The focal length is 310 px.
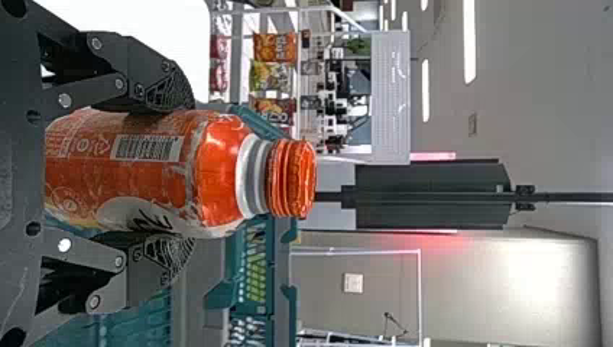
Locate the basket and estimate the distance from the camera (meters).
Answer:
[217,289], 0.268 meters

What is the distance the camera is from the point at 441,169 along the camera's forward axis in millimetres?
1514

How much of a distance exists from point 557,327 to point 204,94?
8.206 ft

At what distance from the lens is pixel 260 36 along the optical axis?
1637 mm

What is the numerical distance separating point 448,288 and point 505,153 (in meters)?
1.763

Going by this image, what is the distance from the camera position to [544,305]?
1994 mm

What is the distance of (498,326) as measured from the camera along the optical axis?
2.028 metres

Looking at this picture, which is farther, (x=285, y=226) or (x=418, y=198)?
(x=418, y=198)

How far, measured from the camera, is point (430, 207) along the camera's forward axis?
1.471 meters

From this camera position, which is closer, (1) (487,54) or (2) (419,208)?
(2) (419,208)

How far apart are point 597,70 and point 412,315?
2107 millimetres

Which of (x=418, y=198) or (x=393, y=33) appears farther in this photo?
(x=393, y=33)

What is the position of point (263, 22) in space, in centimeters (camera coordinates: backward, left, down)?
(-399.0, 54.7, -191.8)

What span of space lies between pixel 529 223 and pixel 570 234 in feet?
1.542

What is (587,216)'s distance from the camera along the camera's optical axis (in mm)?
2074

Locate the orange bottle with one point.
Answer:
(217,171)

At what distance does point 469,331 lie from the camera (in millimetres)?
2055

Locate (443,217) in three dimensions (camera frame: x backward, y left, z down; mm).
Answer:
(-1494, -653, 217)

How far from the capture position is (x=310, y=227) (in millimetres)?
2288
